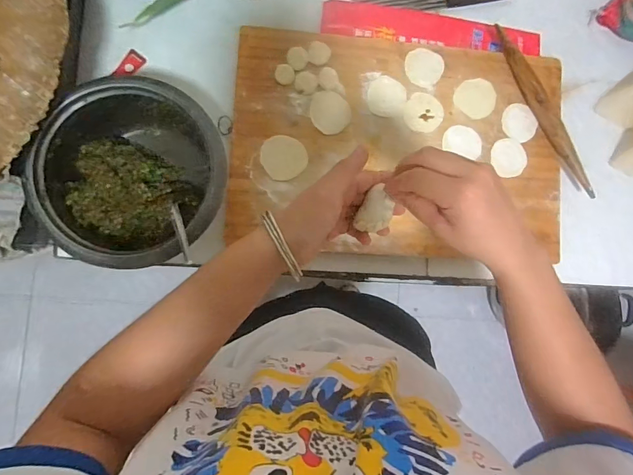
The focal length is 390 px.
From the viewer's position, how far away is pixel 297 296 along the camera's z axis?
0.762m

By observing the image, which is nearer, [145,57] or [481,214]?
[481,214]

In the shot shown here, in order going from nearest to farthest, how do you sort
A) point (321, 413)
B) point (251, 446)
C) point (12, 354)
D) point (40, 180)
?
point (251, 446) → point (321, 413) → point (40, 180) → point (12, 354)

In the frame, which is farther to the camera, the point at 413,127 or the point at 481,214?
the point at 413,127

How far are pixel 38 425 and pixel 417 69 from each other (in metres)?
0.678

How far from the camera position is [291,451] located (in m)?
0.242

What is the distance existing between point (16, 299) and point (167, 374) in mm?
1338

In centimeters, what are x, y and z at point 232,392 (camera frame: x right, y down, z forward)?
(-7.4, 14.0, 36.0)

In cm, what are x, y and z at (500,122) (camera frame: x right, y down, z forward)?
(32.8, -20.4, 67.5)

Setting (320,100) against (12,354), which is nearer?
(320,100)

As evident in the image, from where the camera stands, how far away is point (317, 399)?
30.2 cm

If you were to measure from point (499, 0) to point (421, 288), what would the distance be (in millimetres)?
898

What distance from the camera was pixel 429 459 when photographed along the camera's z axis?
23.5 cm

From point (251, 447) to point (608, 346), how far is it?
140.2cm

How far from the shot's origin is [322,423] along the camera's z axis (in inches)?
10.96

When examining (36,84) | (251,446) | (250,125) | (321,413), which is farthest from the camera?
(250,125)

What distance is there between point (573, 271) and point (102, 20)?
93.6 cm

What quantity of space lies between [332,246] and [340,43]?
13.63 inches

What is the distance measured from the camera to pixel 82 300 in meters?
1.398

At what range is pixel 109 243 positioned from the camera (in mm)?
602

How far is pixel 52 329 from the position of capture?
1.368m

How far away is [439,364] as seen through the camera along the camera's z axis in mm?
1348

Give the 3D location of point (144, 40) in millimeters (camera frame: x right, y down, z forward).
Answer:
(-287, -332, 683)
